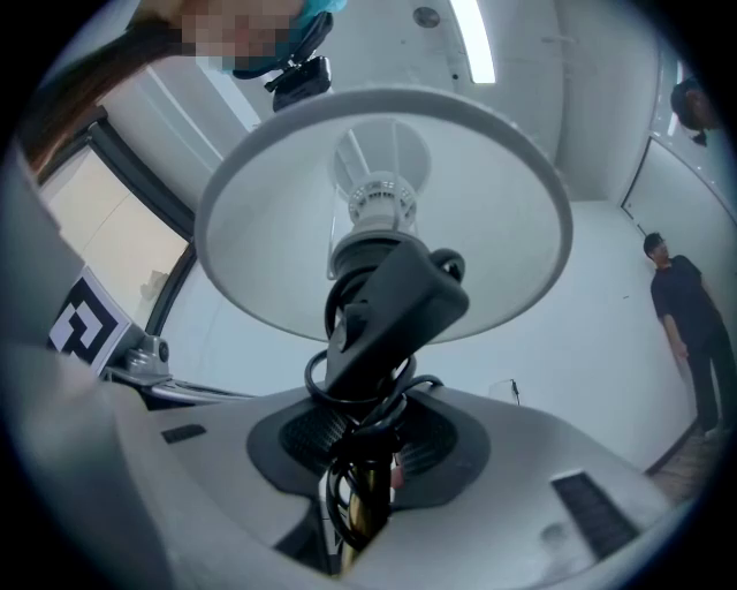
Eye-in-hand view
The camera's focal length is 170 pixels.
Need depth of the spot at pixel (272, 350) from the camera. I need it in inches. -> I'd estimate 31.3 inches.
Distance of the spot at pixel (500, 378) from the lens, in inches? -> Looks like 32.5 inches.
What distance separates the spot at pixel (457, 349) from the spot at pixel (217, 337), in inches? -> Around 59.8 inches, point to point.
